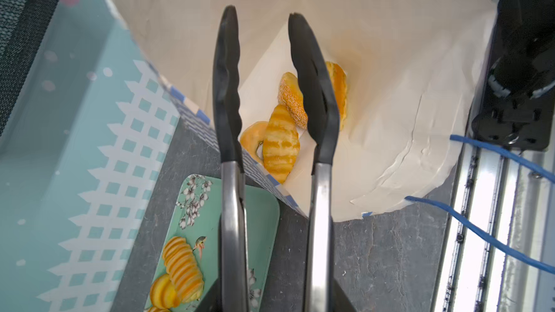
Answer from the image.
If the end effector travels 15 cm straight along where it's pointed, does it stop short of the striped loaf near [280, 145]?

Yes.

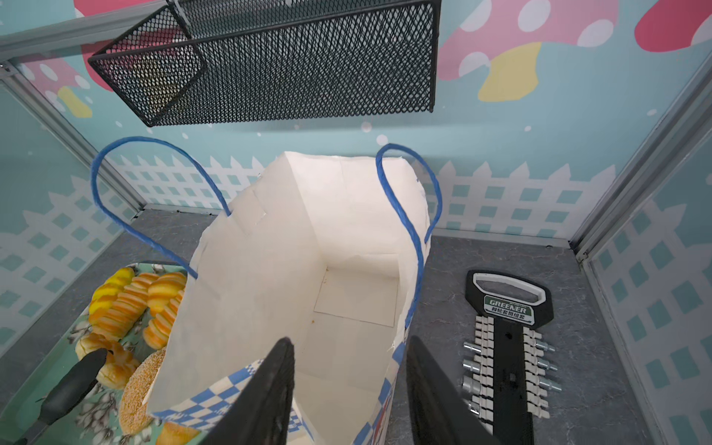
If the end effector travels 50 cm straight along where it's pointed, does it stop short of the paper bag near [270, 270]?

No.

